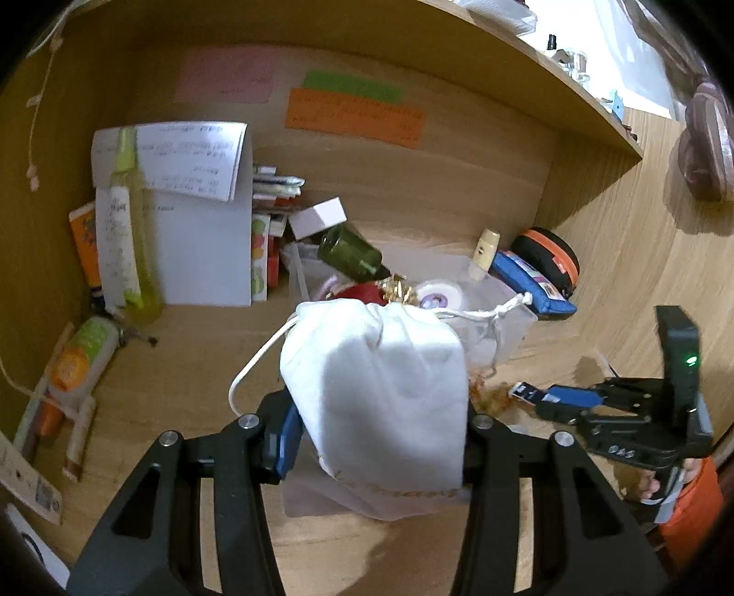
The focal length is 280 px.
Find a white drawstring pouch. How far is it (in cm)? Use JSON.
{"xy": [375, 379], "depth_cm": 7.3}
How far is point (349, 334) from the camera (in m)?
0.077
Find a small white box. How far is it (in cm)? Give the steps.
Position in the image: (327, 214)
Opposite edges: (291, 228), (343, 208)
Span in the image = sqrt((343 - 291)^2 + (228 - 208)^2) = 56 px
Physical span ≈ 7.2 cm
Depth = focal length * physical span / span in the image = 280 * 7.2 / 56 = 36.0 cm
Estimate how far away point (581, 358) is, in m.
0.356
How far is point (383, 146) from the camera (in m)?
0.387
